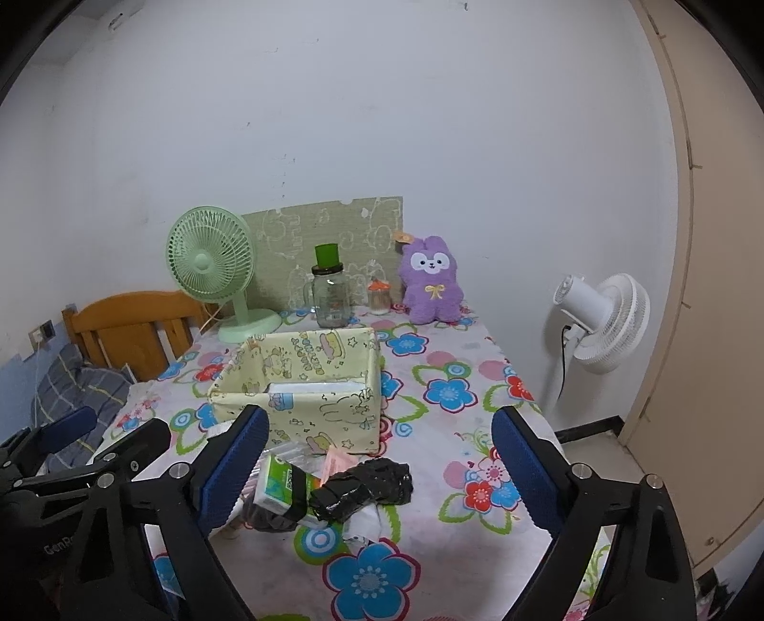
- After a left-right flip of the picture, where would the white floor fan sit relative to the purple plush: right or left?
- left
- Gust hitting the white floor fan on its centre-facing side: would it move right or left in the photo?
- right
